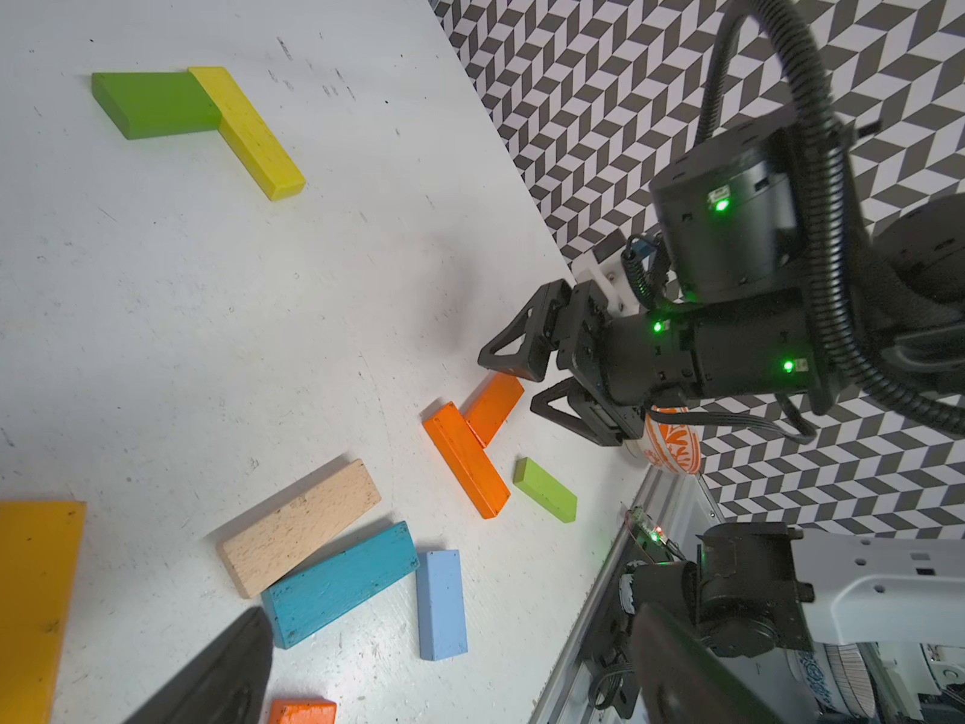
How far do you have to raise or lower the gripper, in its own frame, to point straight at the green block at pixel (157, 104) (m)?
0.12 m up
What's the fingertip-to-target distance if the target is the beige block at pixel (289, 534) (m)?
0.15 m
How far should the hand move laterally to line up with the green block at pixel (157, 104) (m)?
0.17 m left
How far ahead of the fingertips, along the gripper's axis, is the green block at pixel (157, 104) (m)?
0.23 m
